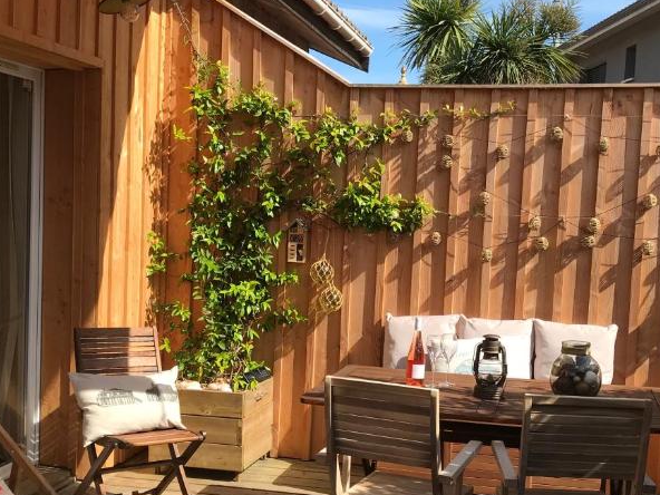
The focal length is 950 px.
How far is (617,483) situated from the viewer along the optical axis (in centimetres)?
446

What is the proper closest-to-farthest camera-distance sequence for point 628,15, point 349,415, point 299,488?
point 349,415
point 299,488
point 628,15

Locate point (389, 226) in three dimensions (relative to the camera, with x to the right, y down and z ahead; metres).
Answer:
(0.38, -0.13, 6.04)

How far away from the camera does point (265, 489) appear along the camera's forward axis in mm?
5499

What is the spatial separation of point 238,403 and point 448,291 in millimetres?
1506

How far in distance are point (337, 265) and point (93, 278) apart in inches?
63.5

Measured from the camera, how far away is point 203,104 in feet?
19.5

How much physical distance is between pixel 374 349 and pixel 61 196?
2175mm

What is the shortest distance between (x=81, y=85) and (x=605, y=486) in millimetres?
3521

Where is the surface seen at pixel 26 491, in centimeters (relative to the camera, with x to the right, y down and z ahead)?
(-163, 131, 507)

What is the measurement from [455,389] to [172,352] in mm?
2135

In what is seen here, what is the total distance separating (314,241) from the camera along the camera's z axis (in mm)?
6176

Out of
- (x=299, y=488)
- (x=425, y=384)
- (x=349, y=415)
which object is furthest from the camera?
(x=299, y=488)

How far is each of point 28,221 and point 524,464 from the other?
3.12 metres

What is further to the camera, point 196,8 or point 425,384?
point 196,8

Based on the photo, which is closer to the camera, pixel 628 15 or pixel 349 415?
pixel 349 415

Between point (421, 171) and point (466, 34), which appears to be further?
point (466, 34)

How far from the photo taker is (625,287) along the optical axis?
18.8 ft

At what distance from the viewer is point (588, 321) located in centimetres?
580

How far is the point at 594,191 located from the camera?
578cm

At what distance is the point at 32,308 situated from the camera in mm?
5299

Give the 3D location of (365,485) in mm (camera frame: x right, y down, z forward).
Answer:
(148, 999, 3946)

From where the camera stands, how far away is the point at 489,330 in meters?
5.77
